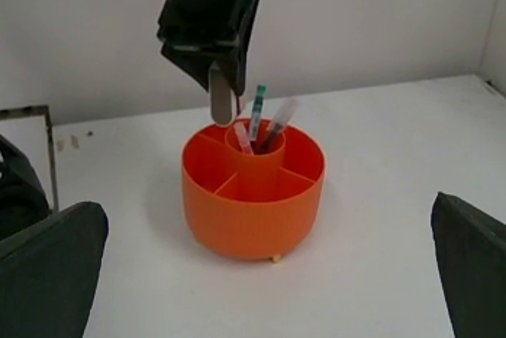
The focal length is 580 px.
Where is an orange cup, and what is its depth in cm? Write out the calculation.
Location: (251, 205)
Edge pixels: (183, 193), (319, 193)
Span in the image = 319 - 183 = 136 px
Actual span ~ 13.4 cm
Depth = focal length * actual span / span in the image = 580 * 13.4 / 136 = 57.1 cm
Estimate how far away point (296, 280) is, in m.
0.58
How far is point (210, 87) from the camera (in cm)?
56.0
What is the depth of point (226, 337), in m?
0.52
